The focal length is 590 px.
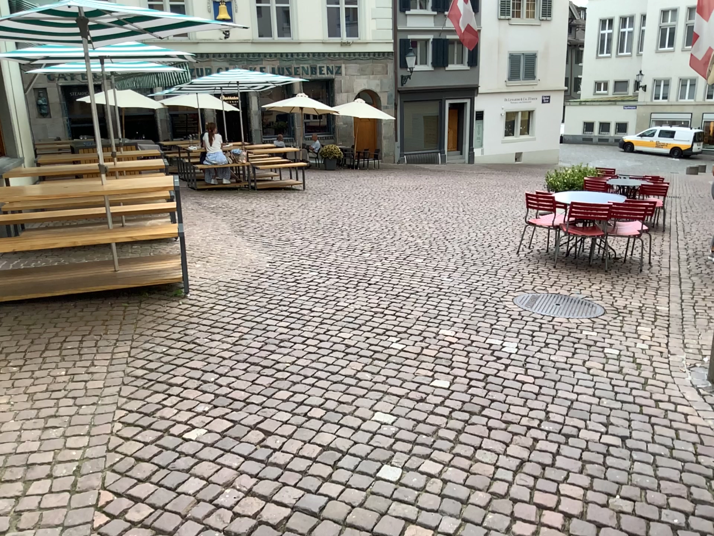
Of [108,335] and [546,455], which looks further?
[108,335]

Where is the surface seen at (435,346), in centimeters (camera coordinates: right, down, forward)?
(56, 52, 394)

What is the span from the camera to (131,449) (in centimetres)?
265

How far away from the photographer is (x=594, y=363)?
3771 mm

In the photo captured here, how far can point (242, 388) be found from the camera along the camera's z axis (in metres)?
3.25

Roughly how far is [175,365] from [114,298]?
156 cm

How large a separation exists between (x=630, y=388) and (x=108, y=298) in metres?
3.86

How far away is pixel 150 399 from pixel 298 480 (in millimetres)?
1098

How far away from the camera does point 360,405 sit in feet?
10.1

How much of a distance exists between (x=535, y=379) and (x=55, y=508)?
253 cm

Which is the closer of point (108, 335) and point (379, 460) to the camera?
point (379, 460)

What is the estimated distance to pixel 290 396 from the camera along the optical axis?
10.4 ft

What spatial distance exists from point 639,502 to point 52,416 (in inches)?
106

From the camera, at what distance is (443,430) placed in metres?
2.84

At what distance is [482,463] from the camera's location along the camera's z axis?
8.44ft

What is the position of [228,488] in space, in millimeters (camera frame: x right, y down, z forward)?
(-490, 882, 2371)

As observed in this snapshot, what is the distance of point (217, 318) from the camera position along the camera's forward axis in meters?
4.33

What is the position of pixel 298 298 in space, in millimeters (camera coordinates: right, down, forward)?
(-423, 245, 4758)

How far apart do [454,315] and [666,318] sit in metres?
1.70

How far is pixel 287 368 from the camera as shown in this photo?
3514 mm
